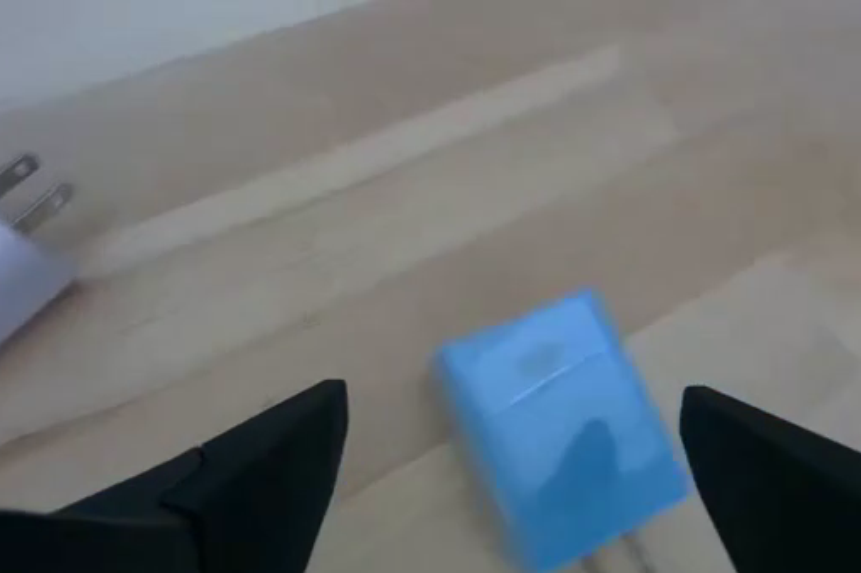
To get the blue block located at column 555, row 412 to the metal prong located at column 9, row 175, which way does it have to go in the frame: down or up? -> Up.
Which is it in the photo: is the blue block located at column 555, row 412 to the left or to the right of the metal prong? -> Right.
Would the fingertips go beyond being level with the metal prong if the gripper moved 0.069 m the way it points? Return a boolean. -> True
